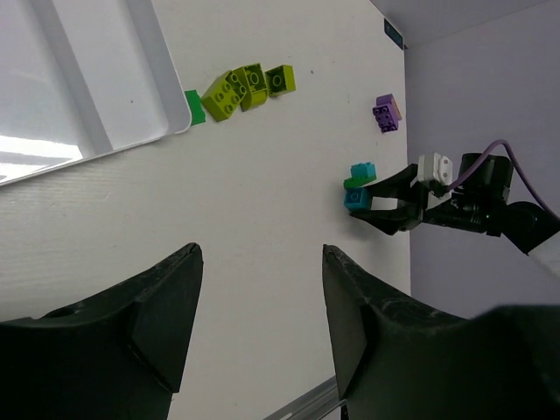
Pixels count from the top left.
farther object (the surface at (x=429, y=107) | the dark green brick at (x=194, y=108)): The surface at (x=429, y=107)
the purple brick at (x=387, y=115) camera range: 26.8 in
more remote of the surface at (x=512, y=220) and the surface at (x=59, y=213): The surface at (x=512, y=220)
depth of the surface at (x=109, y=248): 11.6 in
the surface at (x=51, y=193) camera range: 10.3 in
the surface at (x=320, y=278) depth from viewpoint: 20.9 in
